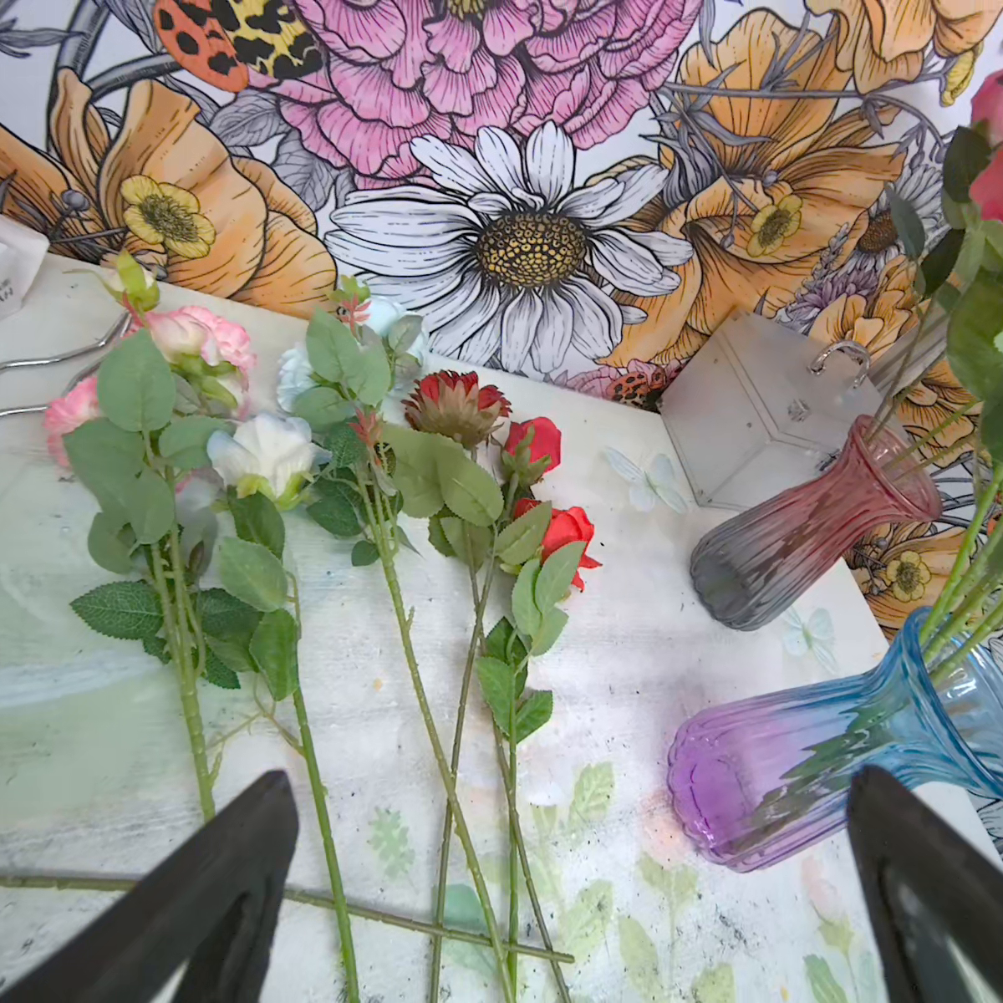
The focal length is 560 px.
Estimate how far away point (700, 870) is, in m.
0.41
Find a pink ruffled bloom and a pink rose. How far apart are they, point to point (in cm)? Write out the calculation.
Pink ruffled bloom: pixel (521, 64), depth ≈ 40.8 cm
Pink rose: pixel (75, 409), depth ≈ 31.1 cm
Offset in the image plane ≈ 34.2 cm
Depth offset = 40.8 - 31.1 = 9.7 cm
Total distance = sqrt(offset in the image plane^2 + depth offset^2) = sqrt(34.2^2 + 9.7^2) = 35.5 cm
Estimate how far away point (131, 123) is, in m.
0.37
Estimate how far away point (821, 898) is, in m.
0.46
